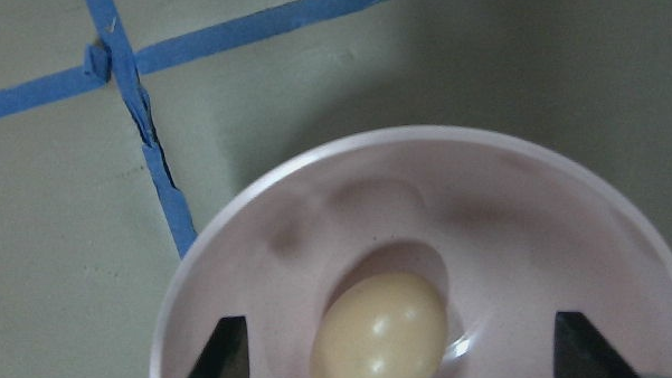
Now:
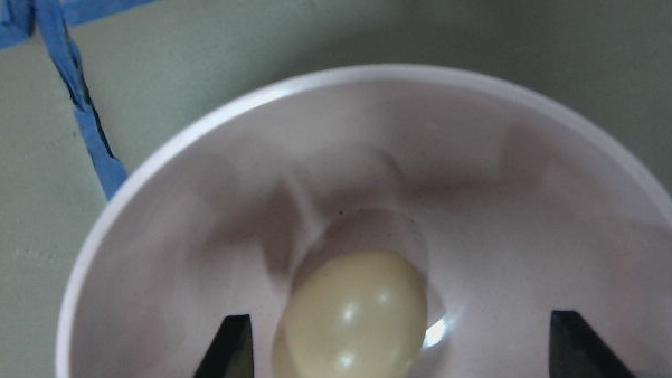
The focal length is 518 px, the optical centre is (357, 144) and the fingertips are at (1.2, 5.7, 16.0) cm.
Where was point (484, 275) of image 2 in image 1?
[501, 295]
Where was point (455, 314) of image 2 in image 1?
[475, 330]
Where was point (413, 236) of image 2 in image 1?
[437, 260]
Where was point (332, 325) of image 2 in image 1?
[362, 337]
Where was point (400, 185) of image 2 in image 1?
[427, 216]
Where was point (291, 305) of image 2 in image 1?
[327, 319]
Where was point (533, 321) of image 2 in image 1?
[546, 336]
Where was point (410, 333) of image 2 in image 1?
[433, 344]
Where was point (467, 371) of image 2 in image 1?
out of view
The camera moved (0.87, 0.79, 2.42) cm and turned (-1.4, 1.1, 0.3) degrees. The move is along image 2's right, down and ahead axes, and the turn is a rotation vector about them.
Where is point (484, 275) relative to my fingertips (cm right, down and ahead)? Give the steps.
In image 1: (501, 295)
Lens distortion: small
Without the rotation = (501, 295) rotated by (1.4, -1.1, -0.3) degrees = (490, 280)
Shift in x = 490 − 484 = 6 px, too small to triangulate
Depth ≈ 17.5 cm
Right of the camera = (x − centre x) × depth ÷ focal length = (484 − 357) × 17.5 ÷ 518 = 4.3 cm
Down from the camera = (y − centre y) × depth ÷ focal length = (275 − 144) × 17.5 ÷ 518 = 4.4 cm
From the fingertips = (right, down, depth) − fingertips = (4.3, 4.4, 17.5) − (1.2, 5.7, 16.0) = (3.1, -1.3, 1.5) cm
Between the fingers? no
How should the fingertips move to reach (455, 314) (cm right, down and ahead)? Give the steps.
In image 1: (475, 330)
Lens distortion: small
Without the rotation = (475, 330) rotated by (1.4, -1.1, -0.3) degrees = (465, 315)
Shift in x = 465 − 455 = 10 px
Pixels from centre = 465 − 357 = 108 px
Depth = (focal length × move right − pixels from centre × move ahead) ÷ shift = (518 × 0.87 − 108 × 2.42) ÷ 10 = (450.66 − 261.36) ÷ 10 = 189.3 ÷ 10 = 18.9 cm
Right of the camera = (x − centre x) × depth ÷ focal length = (455 − 357) × 18.9 ÷ 518 = 3.6 cm
Down from the camera = (y − centre y) × depth ÷ focal length = (314 − 144) × 18.9 ÷ 518 = 6.2 cm
From the fingertips = (right, down, depth) − fingertips = (3.6, 6.2, 18.9) − (1.2, 5.7, 16.0) = (2.4, 0.5, 2.9) cm
Between the fingers? no
